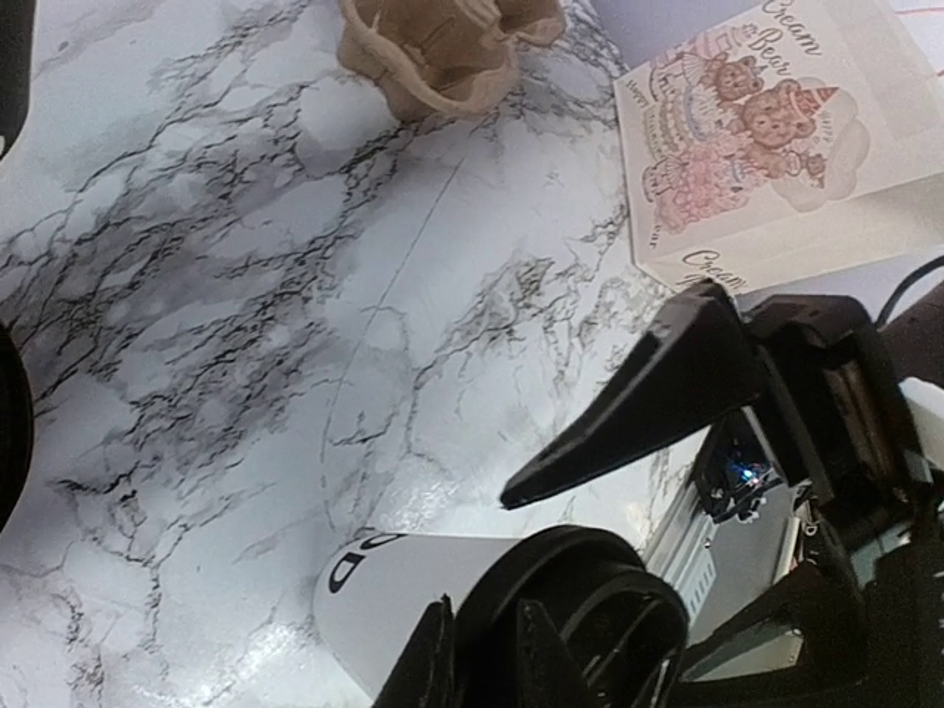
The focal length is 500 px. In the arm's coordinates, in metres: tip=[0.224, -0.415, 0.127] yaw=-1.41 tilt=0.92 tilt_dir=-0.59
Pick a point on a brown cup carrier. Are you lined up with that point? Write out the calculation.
Brown cup carrier: pixel (437, 55)
Spot straight below the gripper: (481, 621)
Error right in the image ≈ 0.063 m, after correcting for the viewing angle (in raw pixels, the point is left of the landing spot)
Error up in the image ≈ 0.271 m
Image right, in the arm's axes = (cos(yaw), sin(yaw)) = (cos(-1.41), sin(-1.41)) = (0.160, -0.987)
Image up, in the arm's axes = (-sin(yaw), cos(yaw)) = (0.987, 0.160)
Move = error right × image right + error up × image up = 0.063 × (0.160, -0.987) + 0.271 × (0.987, 0.160) = (0.278, -0.019) m
Goal = tip + move = (0.224, -0.415) + (0.278, -0.019) = (0.502, -0.434) m
Distance to move = √(0.278² + (-0.019)²) = 0.279 m
Lined up (within 0.02 m)? 0.279 ≥ 0.02, so no
